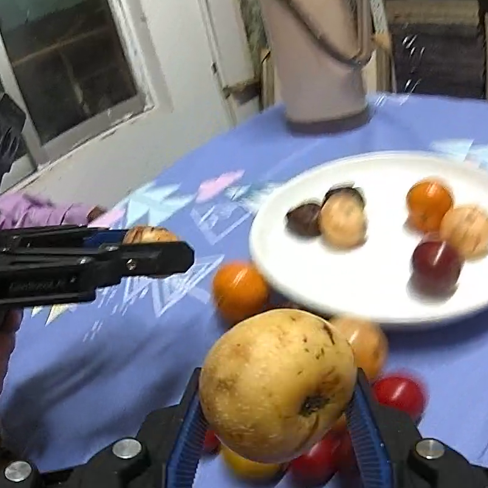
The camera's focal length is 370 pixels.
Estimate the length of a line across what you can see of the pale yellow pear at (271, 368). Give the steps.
Real size ≈ 4.1 cm
Opposite edges: (245, 319), (312, 446)
Apparent size = √((312 - 245)² + (446 - 319)²) = 144 px
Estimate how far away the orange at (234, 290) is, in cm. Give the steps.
Real size ≈ 4.2 cm
Opposite edges: (213, 301), (263, 277)
Apparent size = √((263 - 213)² + (301 - 277)²) = 55 px
Distance = focal length · real size / apparent size = 370 · 4.2 / 55 = 28.3 cm
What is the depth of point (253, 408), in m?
0.09
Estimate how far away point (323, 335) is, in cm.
9.9
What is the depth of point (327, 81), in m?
0.55
